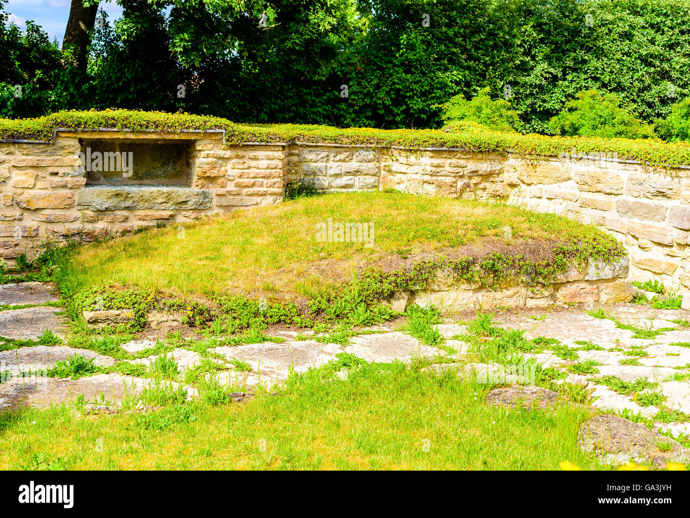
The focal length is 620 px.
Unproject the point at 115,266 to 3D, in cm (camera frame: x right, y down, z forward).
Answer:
(-258, 9, 700)

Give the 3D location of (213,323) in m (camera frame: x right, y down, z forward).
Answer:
(-1.27, 0.62, 6.00)

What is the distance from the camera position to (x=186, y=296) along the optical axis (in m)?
6.23

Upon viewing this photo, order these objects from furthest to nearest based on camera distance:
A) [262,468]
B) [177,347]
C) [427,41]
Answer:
[427,41] > [177,347] > [262,468]

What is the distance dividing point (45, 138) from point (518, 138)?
6.84 meters

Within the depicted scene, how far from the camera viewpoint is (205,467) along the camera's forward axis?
343 cm

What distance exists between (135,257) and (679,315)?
631 centimetres

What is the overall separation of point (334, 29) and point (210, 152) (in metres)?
4.36

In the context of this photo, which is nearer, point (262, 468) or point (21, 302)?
point (262, 468)

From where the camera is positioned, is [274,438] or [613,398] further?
[613,398]

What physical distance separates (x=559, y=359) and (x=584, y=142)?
4463 millimetres

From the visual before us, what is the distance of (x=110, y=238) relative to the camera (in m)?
8.45

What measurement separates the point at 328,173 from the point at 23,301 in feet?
15.7

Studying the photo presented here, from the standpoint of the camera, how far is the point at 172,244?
25.6ft

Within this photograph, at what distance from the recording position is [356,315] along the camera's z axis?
20.8 ft

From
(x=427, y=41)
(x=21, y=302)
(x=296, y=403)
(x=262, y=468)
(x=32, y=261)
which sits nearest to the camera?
(x=262, y=468)

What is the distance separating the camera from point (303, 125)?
11.2 m

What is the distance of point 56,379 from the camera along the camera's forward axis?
4.68 meters

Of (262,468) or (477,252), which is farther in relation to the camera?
(477,252)

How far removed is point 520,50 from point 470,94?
1616 mm

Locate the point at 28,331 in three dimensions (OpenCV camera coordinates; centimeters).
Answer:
(-291, 67, 574)

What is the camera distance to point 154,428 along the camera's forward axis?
3.89 meters

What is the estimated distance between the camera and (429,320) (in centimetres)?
652
